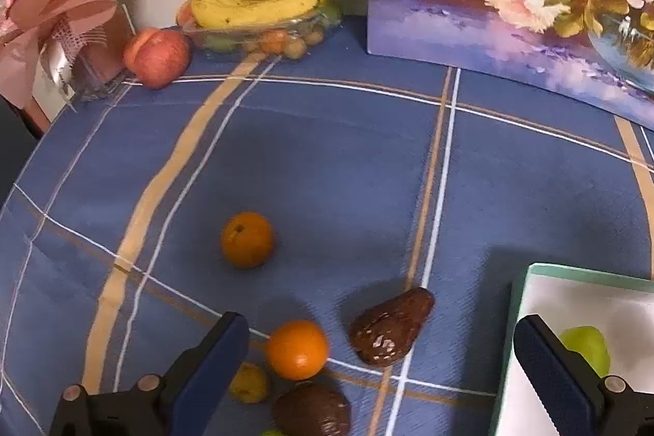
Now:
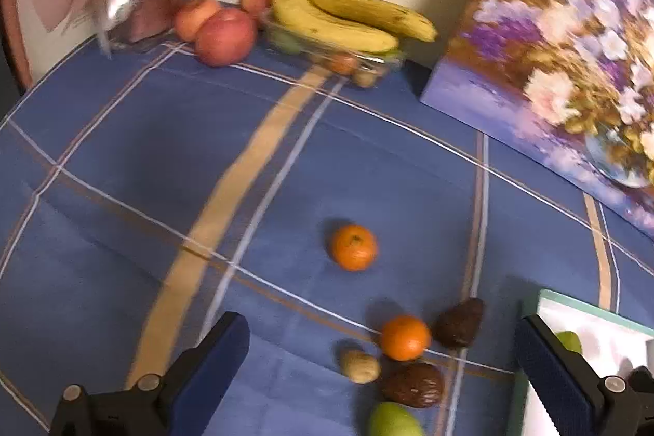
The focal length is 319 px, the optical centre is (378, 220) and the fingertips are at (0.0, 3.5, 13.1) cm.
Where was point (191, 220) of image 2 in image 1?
[120, 237]
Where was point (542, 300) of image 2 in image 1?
[535, 279]
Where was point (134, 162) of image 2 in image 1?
[89, 196]
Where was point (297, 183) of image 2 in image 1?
[210, 180]
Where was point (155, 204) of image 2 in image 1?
[98, 229]
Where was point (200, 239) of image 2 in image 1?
[125, 254]
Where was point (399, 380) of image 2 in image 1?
[288, 405]
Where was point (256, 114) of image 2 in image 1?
[183, 121]
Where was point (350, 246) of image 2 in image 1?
[233, 238]
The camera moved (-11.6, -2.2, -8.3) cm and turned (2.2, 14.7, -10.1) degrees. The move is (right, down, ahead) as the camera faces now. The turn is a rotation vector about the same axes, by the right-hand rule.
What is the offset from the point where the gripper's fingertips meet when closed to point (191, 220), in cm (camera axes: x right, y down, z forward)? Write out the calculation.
Same point in image 1: (120, 237)
Lens distortion: too large to triangulate
Estimated depth ≈ 22.9 cm
Right of the camera ≈ -15.2 cm
Down from the camera ≈ -0.1 cm
From the fingertips = (right, down, depth) - fingertips = (-15.2, -0.1, 22.9) - (0.0, 3.5, 13.1) = (-15.2, -3.6, 9.8) cm
If I closed now, would that point be between the fingertips? no
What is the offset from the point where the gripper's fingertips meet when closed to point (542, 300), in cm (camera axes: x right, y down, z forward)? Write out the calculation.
Same point in image 1: (535, 279)
Lens distortion: too large to triangulate
Estimated depth ≈ 28.2 cm
Right of the camera ≈ 16.4 cm
Down from the camera ≈ 8.0 cm
From the fingertips = (right, down, depth) - fingertips = (16.4, 8.0, 28.2) - (0.0, 3.5, 13.1) = (16.4, 4.5, 15.1) cm
If I closed now, would that point be between the fingertips? no
